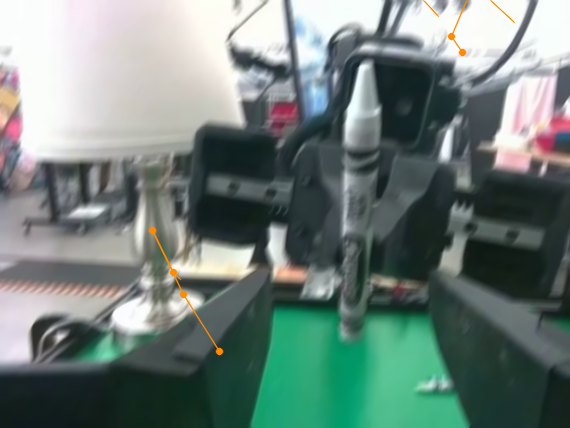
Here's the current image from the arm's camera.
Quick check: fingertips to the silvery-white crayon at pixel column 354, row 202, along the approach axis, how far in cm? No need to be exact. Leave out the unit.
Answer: 1
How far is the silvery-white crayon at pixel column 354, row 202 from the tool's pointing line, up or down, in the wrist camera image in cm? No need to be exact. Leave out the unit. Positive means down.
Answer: -2
